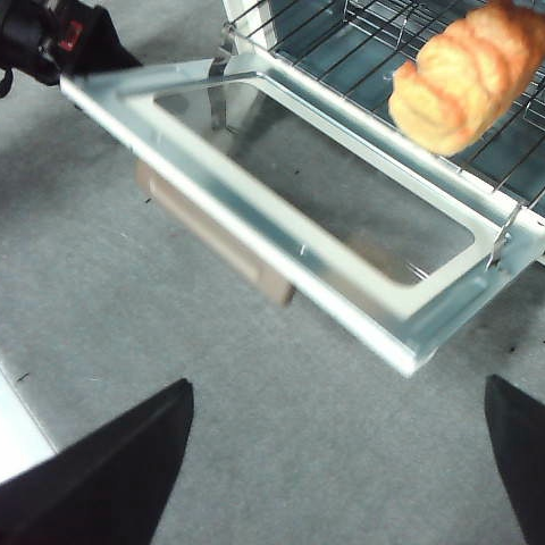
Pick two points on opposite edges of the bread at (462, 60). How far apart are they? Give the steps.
Actual size ≈ 6.0 cm
Endpoints: (438, 34), (507, 109)
Apparent size = √((507 − 438)² + (109 − 34)²) = 102 px
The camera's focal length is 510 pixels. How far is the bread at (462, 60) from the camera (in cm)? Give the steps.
Distance = focal length × actual size / apparent size = 510 × 6.0 / 102 = 30.0 cm
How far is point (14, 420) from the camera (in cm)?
34.5
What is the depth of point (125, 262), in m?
0.398
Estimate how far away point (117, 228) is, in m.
0.414
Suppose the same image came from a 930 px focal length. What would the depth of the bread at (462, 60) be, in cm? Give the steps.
Distance = focal length × actual size / apparent size = 930 × 6.0 / 102 = 54.7 cm
